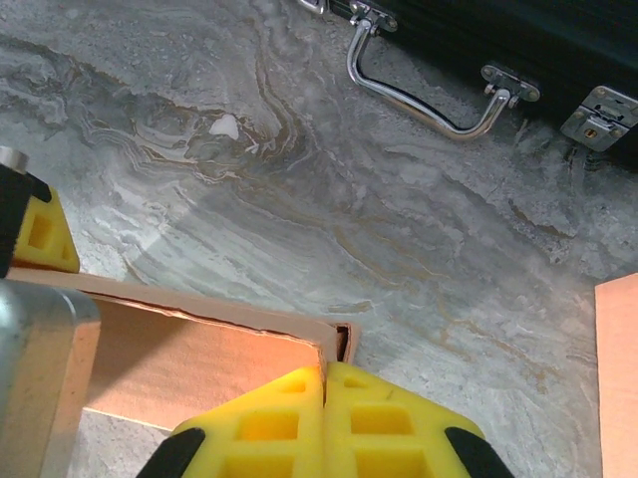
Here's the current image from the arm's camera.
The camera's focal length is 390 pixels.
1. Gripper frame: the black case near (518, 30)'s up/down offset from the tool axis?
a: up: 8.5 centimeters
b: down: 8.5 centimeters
a
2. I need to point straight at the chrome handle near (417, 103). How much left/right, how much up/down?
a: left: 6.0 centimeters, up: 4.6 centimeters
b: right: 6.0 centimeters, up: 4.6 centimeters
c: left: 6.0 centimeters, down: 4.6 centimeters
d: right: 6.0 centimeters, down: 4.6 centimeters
b
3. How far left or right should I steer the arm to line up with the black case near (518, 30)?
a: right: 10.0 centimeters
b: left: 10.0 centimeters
a
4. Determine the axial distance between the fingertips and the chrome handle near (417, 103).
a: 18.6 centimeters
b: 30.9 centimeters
a
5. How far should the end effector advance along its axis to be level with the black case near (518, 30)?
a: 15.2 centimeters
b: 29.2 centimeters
a
